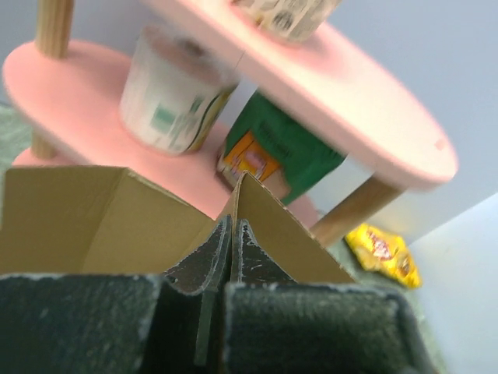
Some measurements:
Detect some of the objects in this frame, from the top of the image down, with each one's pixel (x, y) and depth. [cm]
1. white cylindrical container: [291, 21]; 19.5 cm
2. white cylindrical container: [174, 90]; 26.7 cm
3. pink shelf: [343, 97]; 20.4 cm
4. pink shelf: [72, 102]; 30.0 cm
5. green bag: [264, 141]; 28.1 cm
6. yellow snack bag: [375, 249]; 70.0 cm

